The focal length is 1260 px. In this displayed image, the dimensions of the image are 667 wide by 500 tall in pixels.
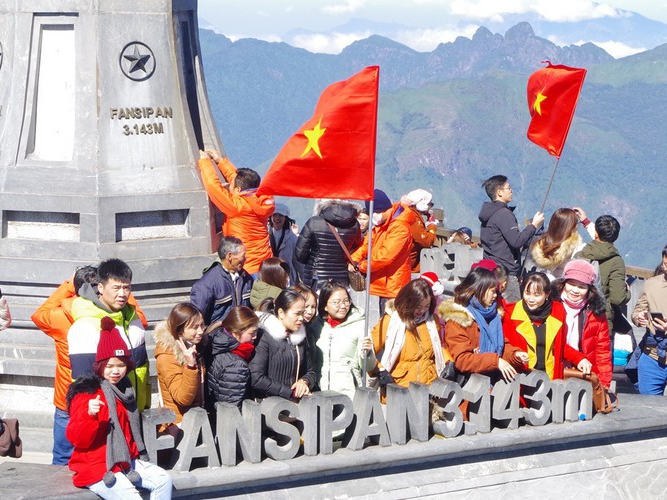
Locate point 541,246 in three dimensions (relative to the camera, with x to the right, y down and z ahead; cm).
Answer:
(184, -3, 1118)

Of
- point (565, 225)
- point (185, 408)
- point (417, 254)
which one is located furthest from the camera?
point (417, 254)

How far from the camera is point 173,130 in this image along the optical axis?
1170 cm

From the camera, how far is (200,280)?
33.5ft

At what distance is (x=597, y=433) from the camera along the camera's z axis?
1014cm

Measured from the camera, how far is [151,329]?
1126 cm

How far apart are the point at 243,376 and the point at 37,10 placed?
453cm

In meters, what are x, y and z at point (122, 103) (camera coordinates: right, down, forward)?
(-1.92, -1.33, 11.43)

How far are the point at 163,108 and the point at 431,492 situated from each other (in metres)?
4.48

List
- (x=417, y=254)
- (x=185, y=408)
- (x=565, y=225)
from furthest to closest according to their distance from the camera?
(x=417, y=254), (x=565, y=225), (x=185, y=408)

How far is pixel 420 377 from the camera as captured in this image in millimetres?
9490

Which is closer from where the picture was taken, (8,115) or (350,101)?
(350,101)

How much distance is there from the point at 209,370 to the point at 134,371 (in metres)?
0.51

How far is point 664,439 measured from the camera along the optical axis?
34.6 ft

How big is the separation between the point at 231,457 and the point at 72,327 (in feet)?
4.55

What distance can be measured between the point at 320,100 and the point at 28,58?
3.14 metres

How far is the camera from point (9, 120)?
1147 cm

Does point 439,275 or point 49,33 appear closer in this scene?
point 49,33

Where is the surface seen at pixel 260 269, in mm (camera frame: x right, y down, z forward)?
(-613, 164, 10566)

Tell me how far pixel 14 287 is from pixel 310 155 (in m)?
3.28

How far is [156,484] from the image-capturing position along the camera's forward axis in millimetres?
7987

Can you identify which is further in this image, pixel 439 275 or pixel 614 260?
pixel 439 275

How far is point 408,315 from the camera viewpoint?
9153 mm
